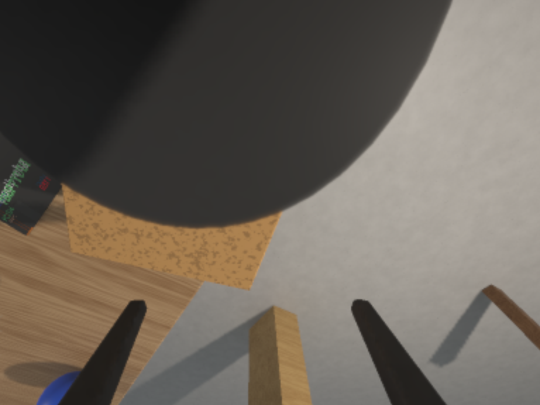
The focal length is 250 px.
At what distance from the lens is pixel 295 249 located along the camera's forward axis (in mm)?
1255

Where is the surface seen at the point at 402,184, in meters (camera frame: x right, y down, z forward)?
(0.527, -0.070, 1.119)

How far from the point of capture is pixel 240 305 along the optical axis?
1.442 meters

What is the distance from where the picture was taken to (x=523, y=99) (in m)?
0.993

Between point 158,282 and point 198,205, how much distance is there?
0.230 metres

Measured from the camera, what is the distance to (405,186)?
1127mm

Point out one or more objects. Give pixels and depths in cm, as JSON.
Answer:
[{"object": "card", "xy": [7, 182], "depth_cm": 15.7}, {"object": "bottle", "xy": [183, 59], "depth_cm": 1.5}]

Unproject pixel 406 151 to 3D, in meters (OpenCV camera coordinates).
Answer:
(0.507, -0.189, 1.051)

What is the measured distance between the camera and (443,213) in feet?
3.958

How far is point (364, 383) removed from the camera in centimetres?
193.4

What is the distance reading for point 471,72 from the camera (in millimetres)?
935

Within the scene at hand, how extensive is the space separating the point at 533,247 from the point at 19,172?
72.10 inches

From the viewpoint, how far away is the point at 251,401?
3.904 feet
